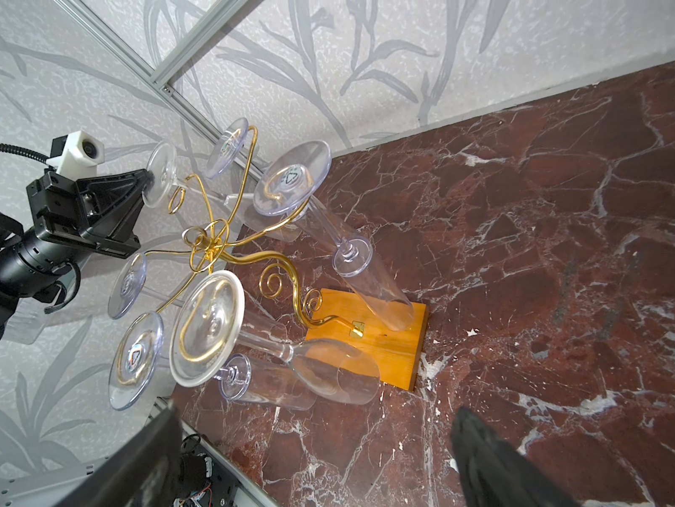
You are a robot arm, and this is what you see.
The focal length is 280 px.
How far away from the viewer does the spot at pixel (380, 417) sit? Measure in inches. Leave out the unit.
17.0

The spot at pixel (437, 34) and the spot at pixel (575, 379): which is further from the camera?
spot at pixel (437, 34)

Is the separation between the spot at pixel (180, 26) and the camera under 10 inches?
no

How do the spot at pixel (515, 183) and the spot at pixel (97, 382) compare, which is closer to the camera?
spot at pixel (515, 183)

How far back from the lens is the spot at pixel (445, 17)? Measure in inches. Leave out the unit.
19.4

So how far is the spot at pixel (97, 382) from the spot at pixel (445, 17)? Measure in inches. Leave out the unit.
40.9

